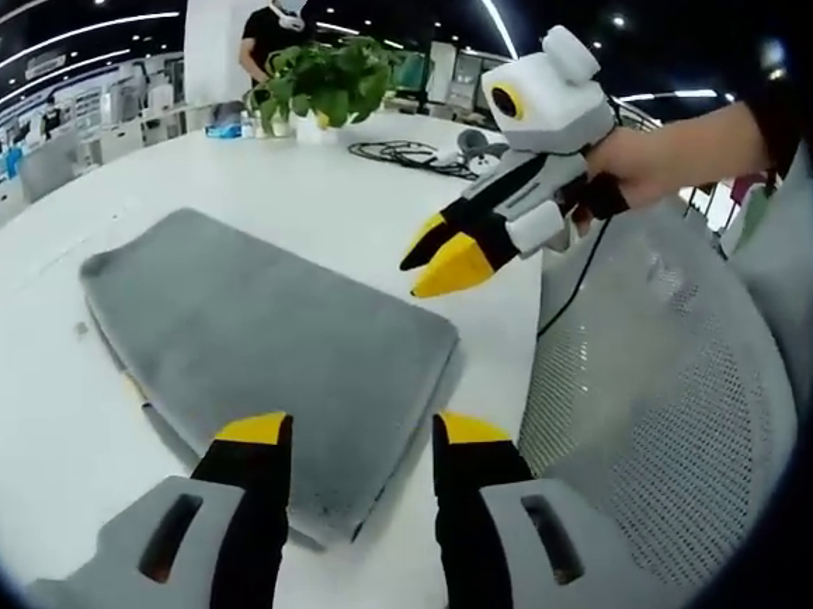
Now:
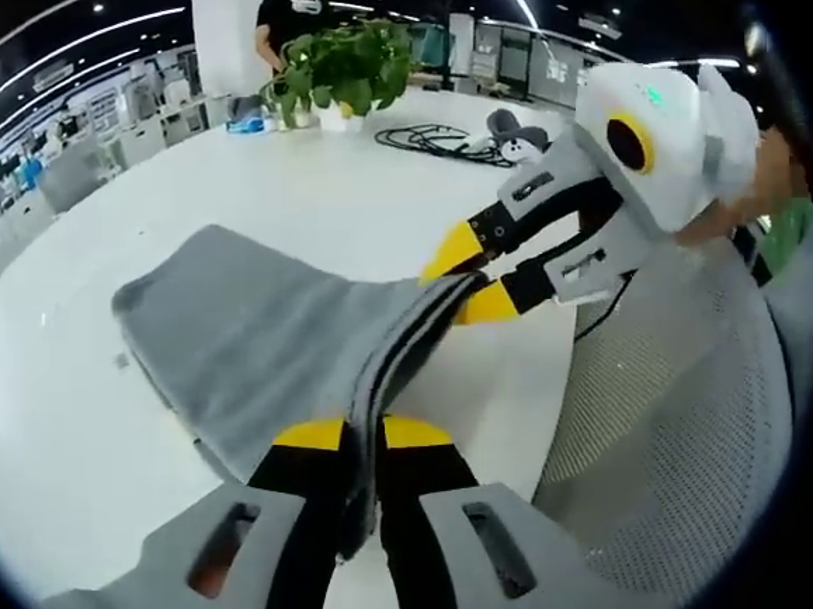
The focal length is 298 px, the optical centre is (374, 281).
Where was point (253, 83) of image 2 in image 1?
[234, 93]
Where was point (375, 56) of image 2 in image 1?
[356, 71]
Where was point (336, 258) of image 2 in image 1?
[305, 245]
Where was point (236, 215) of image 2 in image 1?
[210, 205]
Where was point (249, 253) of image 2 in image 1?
[221, 234]
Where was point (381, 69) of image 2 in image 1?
[359, 83]
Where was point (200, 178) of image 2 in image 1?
[177, 174]
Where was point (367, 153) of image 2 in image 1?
[340, 162]
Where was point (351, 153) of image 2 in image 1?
[325, 161]
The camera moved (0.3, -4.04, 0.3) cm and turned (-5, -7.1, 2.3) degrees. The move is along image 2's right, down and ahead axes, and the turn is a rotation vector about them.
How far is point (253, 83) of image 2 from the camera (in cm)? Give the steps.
In image 1: (234, 93)
Lens distortion: too large to triangulate
Depth by eye ≈ 239.7 cm
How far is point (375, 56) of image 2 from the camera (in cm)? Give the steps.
In image 1: (356, 71)
Lens distortion: too large to triangulate
Depth by eye ≈ 51.1 cm
